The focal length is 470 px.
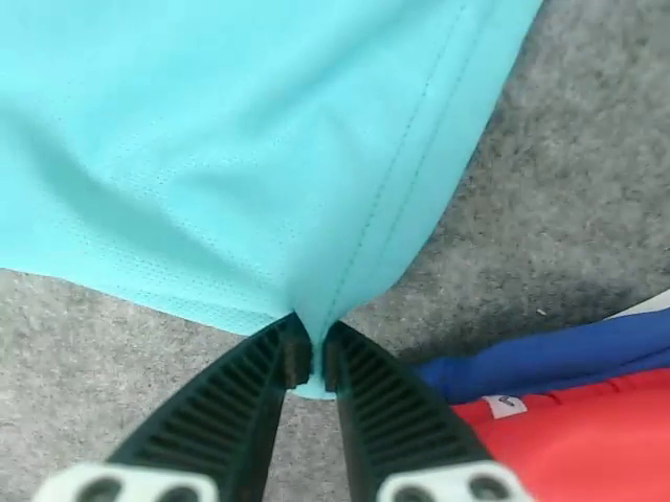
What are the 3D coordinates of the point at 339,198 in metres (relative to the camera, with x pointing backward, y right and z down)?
(-0.139, -0.002, -0.016)

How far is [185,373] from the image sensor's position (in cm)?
17.9

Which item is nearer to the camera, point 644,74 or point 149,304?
point 644,74

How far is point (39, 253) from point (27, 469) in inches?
4.50

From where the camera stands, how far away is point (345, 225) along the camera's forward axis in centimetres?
14.1

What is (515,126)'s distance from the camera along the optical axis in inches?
5.49

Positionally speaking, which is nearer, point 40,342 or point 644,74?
point 644,74

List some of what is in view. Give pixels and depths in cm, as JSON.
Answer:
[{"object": "teal shirt", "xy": [263, 135], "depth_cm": 13.5}]

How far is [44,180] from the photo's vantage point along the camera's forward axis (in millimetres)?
139

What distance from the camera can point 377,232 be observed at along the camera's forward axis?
142 millimetres

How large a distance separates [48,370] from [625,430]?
193mm

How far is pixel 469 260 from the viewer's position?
0.16 meters

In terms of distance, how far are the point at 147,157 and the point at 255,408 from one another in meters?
0.08

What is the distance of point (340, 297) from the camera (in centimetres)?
14.7

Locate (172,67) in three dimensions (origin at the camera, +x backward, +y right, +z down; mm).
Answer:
(-130, -47, -50)

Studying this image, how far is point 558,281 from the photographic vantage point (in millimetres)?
159

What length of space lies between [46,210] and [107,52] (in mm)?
50

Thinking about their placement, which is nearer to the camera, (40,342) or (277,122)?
(277,122)
